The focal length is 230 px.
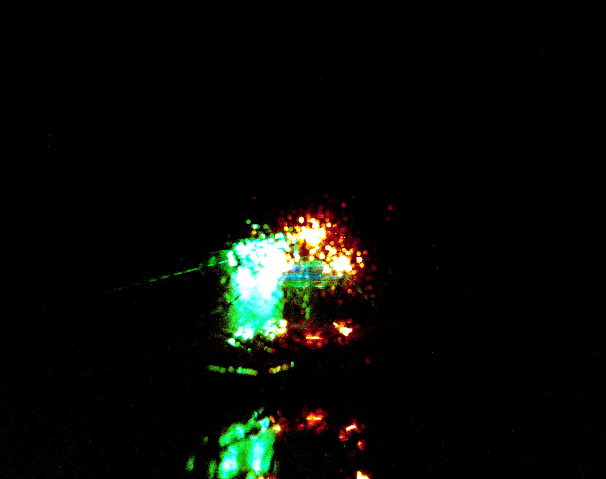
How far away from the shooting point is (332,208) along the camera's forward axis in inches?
210

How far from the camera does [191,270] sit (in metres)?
10.9

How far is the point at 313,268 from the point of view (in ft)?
17.5

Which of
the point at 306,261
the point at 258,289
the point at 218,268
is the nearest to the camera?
the point at 306,261

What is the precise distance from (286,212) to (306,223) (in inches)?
21.0

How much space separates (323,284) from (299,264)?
2.41 feet

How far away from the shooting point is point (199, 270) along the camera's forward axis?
1116 cm

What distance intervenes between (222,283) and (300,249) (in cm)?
412

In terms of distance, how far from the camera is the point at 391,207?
2495 cm

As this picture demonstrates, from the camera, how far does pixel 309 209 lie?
18.0 feet

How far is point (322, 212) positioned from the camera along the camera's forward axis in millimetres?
5439

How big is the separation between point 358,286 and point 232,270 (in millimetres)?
6410

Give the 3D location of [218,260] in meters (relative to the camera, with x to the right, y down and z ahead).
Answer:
(-5.78, 1.43, 14.72)

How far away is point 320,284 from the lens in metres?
5.21

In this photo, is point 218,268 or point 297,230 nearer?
point 297,230

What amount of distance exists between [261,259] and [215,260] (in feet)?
9.44

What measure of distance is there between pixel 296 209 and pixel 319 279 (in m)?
1.72

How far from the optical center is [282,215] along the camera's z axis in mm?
5539

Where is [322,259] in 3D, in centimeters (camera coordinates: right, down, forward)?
(36, 50, 540)

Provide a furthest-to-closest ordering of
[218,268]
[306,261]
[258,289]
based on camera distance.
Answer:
[218,268]
[258,289]
[306,261]

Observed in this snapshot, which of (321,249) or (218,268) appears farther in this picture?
(218,268)

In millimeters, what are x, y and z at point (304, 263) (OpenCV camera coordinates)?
(-60, 596, 5341)
